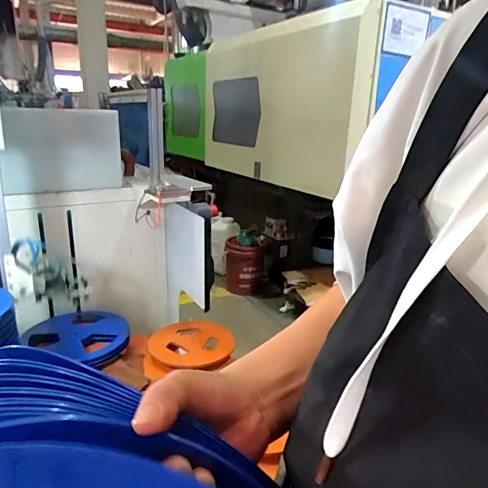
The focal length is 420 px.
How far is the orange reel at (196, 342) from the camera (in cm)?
134.8
